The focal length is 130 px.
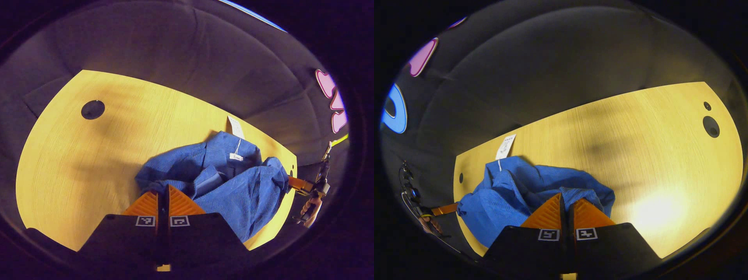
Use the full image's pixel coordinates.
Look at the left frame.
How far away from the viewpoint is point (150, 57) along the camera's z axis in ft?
0.651

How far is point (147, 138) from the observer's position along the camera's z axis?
0.264 m

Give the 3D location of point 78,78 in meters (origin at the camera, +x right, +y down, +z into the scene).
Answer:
(-0.326, -0.234, 0.233)

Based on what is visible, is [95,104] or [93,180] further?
[95,104]

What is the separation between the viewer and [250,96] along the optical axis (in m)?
0.272

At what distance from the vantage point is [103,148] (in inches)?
8.43

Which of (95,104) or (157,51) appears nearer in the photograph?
(157,51)

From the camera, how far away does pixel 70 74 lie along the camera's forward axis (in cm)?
20.2

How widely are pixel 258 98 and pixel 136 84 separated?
1.083 feet

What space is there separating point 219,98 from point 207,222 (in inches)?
12.39

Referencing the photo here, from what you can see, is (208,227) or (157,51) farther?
(157,51)

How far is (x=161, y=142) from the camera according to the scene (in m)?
0.272

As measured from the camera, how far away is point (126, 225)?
0.185ft

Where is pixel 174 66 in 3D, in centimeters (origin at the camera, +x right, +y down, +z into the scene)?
(-1.9, -17.8, 22.1)

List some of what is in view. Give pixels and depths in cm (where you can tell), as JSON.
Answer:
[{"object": "white tag", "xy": [235, 126], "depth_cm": 35.4}, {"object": "wooden table", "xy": [76, 163], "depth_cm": 17.8}, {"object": "blue garment", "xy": [224, 183]}]

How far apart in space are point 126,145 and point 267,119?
414 mm

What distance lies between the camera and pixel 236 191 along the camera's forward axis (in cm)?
22.9

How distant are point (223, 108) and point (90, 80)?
1.358 feet
